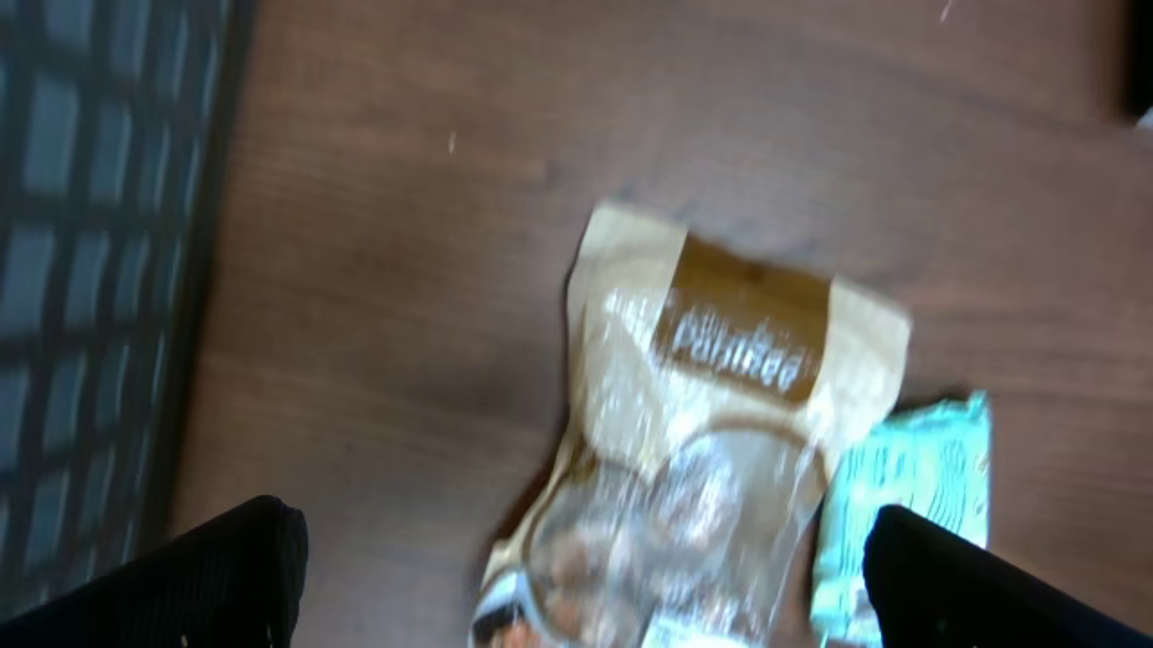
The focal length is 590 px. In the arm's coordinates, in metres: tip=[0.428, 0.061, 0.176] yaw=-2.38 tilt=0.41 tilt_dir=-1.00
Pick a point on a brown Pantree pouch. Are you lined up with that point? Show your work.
Brown Pantree pouch: pixel (739, 353)
Going straight down, the gripper lands at: (544, 376)
Offset right in the image ≈ 0.080 m
Offset up in the image ≈ 0.015 m
Image right, in the arm's axes = (cos(yaw), sin(yaw)) = (cos(-2.38), sin(-2.38)) = (-0.724, -0.690)
Image up, in the arm's axes = (-sin(yaw), cos(yaw)) = (0.690, -0.724)
Move = offset right × image right + offset up × image up = 0.080 × (-0.724, -0.690) + 0.015 × (0.690, -0.724) = (-0.048, -0.066) m
Goal = tip + move = (0.428, 0.061) + (-0.048, -0.066) = (0.380, -0.005) m
Length of the move = √((-0.048)² + (-0.066)²) = 0.082 m
Lined up (within 0.02 m)? 0.082 ≥ 0.02, so no
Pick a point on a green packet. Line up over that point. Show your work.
Green packet: pixel (914, 467)
Going straight down, the gripper lands at: (544, 376)
Offset right in the image ≈ 0.166 m
Offset up in the image ≈ -0.036 m
Image right, in the arm's axes = (cos(yaw), sin(yaw)) = (cos(-2.38), sin(-2.38)) = (-0.724, -0.690)
Image up, in the arm's axes = (-sin(yaw), cos(yaw)) = (0.690, -0.724)
Move = offset right × image right + offset up × image up = 0.166 × (-0.724, -0.690) + (-0.036) × (0.690, -0.724) = (-0.145, -0.088) m
Goal = tip + move = (0.428, 0.061) + (-0.145, -0.088) = (0.283, -0.027) m
Length of the move = √((-0.145)² + (-0.088)²) = 0.170 m
Lined up to begin with (within 0.02 m)? 0.170 ≥ 0.02, so no
